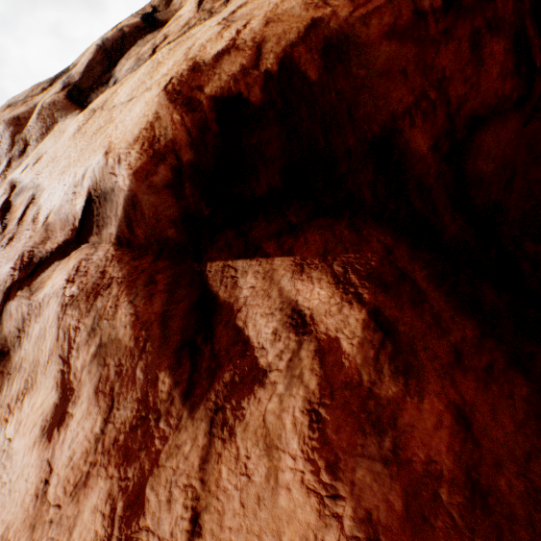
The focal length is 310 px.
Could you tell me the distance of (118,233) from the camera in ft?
10.9

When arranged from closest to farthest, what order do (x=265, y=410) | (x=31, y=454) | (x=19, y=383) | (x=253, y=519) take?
(x=253, y=519), (x=265, y=410), (x=31, y=454), (x=19, y=383)

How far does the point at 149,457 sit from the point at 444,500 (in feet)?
6.23

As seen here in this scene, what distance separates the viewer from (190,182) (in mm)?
3331

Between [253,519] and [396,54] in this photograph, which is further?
[396,54]

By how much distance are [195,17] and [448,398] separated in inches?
297

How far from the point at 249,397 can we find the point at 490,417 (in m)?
1.60

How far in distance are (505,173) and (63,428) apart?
4.82m

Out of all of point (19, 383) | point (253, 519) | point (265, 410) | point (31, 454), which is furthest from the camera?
point (19, 383)

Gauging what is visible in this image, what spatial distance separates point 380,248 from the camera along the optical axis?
9.45ft

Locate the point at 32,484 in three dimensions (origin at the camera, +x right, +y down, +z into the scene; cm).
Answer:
(-190, 171, 245)

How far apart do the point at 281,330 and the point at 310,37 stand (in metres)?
2.94

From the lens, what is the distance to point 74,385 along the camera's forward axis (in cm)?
273

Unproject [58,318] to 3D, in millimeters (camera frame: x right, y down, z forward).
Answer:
(-2135, 481, 3026)

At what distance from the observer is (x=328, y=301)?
2.49 metres

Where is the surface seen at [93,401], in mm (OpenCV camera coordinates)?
(-1500, 1105, 2591)

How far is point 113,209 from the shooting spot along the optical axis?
10.8 ft

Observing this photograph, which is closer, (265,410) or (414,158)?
(265,410)

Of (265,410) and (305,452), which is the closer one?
(305,452)

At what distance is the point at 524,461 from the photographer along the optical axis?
1988 millimetres

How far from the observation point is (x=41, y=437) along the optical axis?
2.63 meters

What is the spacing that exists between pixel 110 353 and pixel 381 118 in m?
3.52

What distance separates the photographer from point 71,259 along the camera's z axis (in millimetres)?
3472
